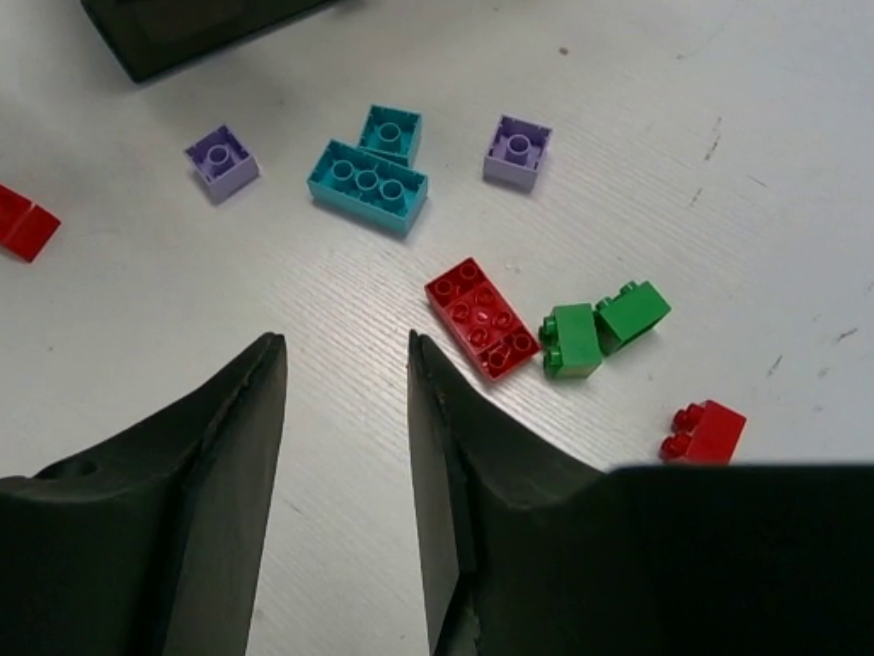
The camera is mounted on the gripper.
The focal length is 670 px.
Measure the red lego @ (488, 329) for me, longest side. (in millimetres) Return JSON.
Answer: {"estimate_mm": 62}
From where this photo was taken, how far away is the small lavender cube brick @ (227, 167), in millimetres? Return JSON.
Answer: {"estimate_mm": 403}
The small green brick @ (636, 309): how long, in millimetres? Return JSON.
Answer: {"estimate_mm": 36}
